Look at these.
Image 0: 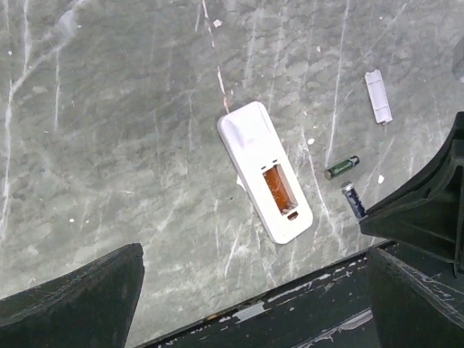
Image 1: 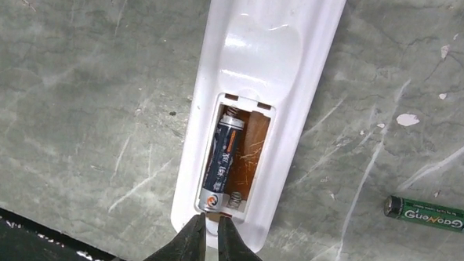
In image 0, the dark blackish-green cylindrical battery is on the right.
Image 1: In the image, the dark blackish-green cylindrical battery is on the right.
